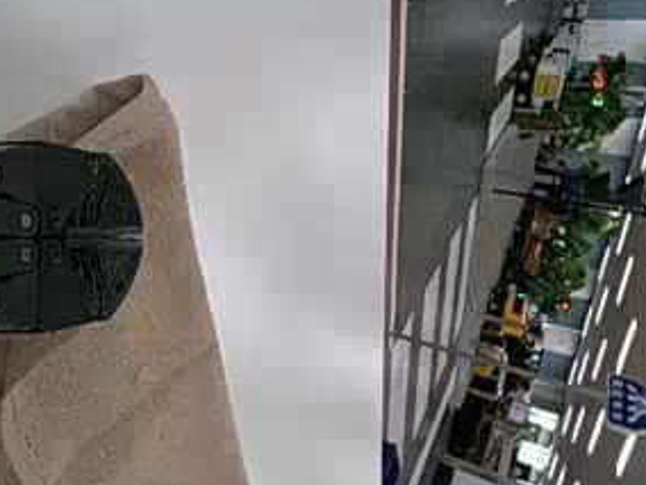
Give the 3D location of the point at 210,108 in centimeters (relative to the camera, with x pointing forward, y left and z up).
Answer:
(33.9, 7.9, 9.4)

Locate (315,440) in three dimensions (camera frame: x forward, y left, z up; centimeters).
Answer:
(64.6, 1.1, -25.9)

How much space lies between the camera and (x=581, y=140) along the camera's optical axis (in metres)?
8.482

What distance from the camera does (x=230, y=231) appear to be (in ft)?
1.272

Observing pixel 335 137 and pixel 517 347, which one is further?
pixel 517 347

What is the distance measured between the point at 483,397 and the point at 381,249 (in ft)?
31.922

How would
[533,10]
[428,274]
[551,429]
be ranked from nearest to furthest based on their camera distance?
1. [428,274]
2. [533,10]
3. [551,429]

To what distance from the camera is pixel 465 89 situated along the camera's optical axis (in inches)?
192.93

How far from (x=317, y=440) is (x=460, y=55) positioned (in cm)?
442.7

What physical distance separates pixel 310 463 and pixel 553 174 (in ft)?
35.168

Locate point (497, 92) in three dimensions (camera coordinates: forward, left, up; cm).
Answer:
(657.8, -230.7, 200.0)

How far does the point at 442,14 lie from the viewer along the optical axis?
370.1cm

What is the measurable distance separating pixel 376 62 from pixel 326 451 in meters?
0.517

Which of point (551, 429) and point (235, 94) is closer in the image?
point (235, 94)

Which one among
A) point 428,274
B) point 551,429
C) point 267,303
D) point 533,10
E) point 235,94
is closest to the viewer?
point 235,94

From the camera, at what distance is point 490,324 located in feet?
31.030

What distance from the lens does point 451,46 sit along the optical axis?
410.1cm

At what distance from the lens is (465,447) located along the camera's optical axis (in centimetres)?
956.0

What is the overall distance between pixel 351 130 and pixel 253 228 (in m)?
0.189

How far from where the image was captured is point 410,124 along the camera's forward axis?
3526mm

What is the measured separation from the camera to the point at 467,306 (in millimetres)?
7734

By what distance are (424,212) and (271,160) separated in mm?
4081

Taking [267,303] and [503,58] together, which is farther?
[503,58]
